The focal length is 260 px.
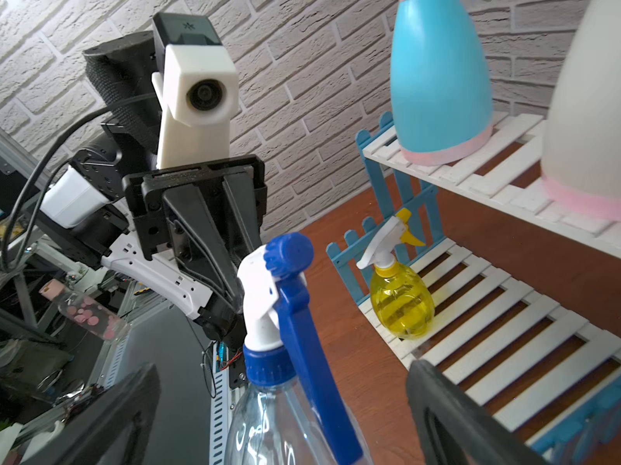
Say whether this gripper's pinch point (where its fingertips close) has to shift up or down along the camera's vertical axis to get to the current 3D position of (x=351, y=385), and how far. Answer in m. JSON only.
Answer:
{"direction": "down", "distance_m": 0.189}

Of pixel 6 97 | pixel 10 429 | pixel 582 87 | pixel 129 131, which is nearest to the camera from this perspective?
pixel 582 87

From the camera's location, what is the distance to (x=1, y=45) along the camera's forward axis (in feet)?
1.52

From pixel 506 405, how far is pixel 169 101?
471 mm

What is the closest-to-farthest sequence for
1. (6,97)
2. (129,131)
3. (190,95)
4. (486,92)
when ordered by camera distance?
1. (190,95)
2. (129,131)
3. (486,92)
4. (6,97)

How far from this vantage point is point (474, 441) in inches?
2.74

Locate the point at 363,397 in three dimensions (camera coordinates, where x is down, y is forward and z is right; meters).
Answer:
(0.245, 0.429, 0.081)

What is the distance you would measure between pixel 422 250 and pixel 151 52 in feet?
1.69

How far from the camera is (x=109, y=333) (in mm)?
747

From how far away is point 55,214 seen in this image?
1.124ft

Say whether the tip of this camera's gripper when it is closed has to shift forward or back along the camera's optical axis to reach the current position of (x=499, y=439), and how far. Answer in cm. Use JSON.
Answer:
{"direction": "back", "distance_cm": 3.0}

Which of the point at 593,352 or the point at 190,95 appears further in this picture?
the point at 593,352

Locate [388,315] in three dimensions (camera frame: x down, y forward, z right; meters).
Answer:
(0.118, 0.418, 0.117)

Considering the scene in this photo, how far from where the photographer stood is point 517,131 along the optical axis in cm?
26.1

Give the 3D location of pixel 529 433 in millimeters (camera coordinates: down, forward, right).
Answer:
(216, 333, 251)

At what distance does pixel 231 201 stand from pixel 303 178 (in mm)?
622

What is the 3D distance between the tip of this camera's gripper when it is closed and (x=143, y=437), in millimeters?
50

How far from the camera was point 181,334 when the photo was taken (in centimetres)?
70.2

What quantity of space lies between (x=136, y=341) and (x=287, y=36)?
90.6 centimetres

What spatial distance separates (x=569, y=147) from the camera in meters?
0.18

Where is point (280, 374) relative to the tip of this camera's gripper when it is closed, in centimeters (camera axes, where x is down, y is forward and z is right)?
(1.5, 3.1, -0.6)

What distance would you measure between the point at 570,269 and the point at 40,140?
107.3cm

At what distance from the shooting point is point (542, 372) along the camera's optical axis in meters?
0.36

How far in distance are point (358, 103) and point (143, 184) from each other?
66.8cm

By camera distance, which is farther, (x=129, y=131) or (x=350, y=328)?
(x=350, y=328)

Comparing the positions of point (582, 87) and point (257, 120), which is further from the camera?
point (257, 120)

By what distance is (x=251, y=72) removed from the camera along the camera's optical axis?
0.60 m
